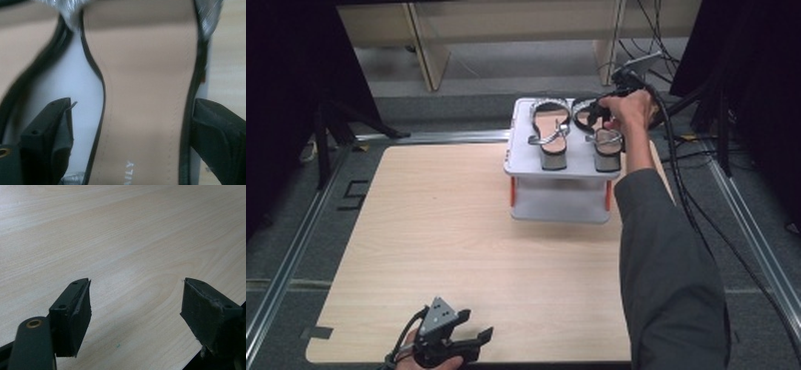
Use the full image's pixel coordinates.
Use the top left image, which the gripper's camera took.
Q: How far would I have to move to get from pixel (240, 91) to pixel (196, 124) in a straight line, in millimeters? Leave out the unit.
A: 224
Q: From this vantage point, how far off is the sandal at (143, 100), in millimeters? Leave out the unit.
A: 129
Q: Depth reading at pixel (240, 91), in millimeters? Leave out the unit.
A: 276
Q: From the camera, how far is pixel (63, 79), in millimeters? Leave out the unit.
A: 173
